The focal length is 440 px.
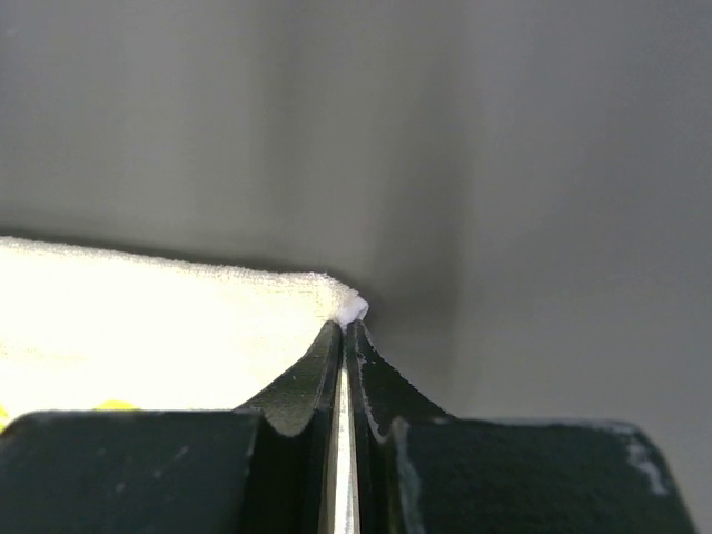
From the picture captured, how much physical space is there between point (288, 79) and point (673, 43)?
10.5 cm

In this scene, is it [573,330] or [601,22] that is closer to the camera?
[601,22]

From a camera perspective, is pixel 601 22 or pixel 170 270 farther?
pixel 170 270

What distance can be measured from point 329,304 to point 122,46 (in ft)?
0.37

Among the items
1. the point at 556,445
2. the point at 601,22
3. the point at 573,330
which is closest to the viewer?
the point at 556,445

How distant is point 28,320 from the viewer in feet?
0.57

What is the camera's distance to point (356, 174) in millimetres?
138

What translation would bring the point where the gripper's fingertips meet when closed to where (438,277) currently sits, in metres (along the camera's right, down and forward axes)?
(0.030, -0.018, -0.008)

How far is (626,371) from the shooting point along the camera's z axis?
0.438ft

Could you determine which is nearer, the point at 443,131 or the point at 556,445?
the point at 556,445

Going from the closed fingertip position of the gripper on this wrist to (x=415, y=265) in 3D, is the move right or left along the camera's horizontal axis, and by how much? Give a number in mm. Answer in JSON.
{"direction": "right", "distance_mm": 23}

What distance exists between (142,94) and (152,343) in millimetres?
91

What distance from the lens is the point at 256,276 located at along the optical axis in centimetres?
15.1

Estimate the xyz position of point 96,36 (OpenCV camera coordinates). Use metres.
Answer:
(-0.089, -0.080, 0.147)

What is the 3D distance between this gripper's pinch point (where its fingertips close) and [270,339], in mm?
29

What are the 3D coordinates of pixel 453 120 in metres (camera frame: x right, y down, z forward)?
(0.029, -0.044, 0.127)

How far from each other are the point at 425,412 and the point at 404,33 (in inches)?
4.12

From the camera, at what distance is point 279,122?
0.14m

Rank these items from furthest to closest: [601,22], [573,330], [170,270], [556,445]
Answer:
[170,270] > [573,330] > [601,22] > [556,445]

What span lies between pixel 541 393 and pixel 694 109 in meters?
0.09

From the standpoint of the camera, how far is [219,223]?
15.5cm

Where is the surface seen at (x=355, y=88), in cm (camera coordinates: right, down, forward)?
(0.0, -5.5, 13.2)

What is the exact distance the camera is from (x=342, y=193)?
14.1 centimetres

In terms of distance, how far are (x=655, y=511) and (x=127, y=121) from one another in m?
0.17

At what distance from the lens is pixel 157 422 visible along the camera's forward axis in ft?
0.11

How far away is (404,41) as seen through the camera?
125mm

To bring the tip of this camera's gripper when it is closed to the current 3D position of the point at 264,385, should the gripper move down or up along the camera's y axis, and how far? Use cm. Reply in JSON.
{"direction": "down", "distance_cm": 2.3}
